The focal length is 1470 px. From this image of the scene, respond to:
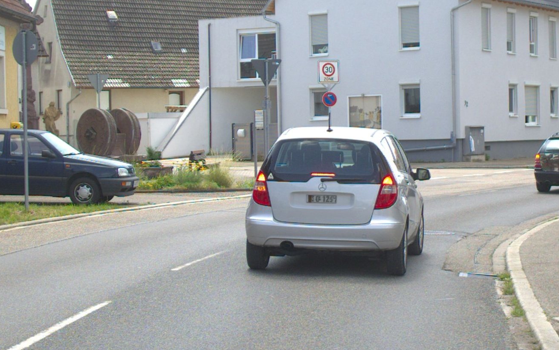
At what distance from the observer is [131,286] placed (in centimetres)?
1437

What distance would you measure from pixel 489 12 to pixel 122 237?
39283 mm

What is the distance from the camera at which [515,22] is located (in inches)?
2352

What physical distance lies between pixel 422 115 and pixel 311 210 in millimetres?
42656

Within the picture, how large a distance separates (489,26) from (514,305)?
147 ft

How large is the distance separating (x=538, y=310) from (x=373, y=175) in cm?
314

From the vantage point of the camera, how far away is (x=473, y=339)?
11.1 metres

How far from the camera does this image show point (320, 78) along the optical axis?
60.5 meters

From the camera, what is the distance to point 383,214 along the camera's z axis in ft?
50.1

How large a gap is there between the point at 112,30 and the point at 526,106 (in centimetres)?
2700

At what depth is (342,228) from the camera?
50.2 ft

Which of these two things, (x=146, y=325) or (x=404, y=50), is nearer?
(x=146, y=325)

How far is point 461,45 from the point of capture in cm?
5619

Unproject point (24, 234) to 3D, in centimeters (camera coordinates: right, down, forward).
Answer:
(-356, 82, 2045)

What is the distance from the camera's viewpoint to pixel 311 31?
6059cm

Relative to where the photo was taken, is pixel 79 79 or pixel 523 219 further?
pixel 79 79

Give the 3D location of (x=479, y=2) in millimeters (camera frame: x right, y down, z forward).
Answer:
(7729, -6601, 56654)

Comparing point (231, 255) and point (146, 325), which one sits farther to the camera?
point (231, 255)

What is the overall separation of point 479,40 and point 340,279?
42.1 metres

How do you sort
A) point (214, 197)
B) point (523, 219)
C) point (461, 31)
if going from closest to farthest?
point (523, 219), point (214, 197), point (461, 31)

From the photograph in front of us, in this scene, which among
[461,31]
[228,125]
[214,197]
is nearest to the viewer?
[214,197]

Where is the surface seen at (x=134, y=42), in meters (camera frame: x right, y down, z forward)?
(-7.84, -7.11, 79.53)

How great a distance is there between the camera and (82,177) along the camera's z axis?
27.3m
